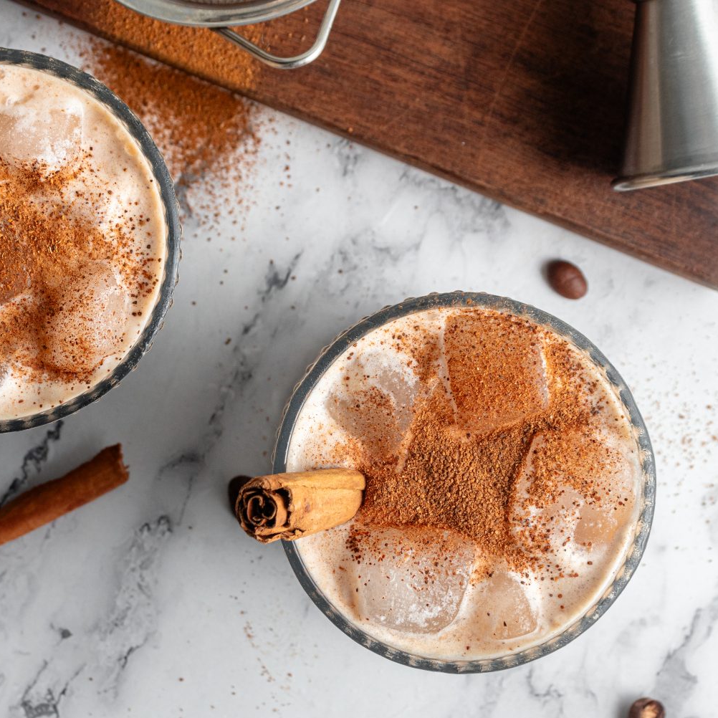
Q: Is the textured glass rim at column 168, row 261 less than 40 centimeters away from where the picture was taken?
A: yes
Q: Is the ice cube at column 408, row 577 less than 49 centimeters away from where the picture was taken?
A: yes
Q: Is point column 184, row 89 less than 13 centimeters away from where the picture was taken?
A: no
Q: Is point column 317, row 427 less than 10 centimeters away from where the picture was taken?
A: no
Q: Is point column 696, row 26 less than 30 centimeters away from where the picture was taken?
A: yes
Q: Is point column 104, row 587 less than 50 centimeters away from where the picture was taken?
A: yes
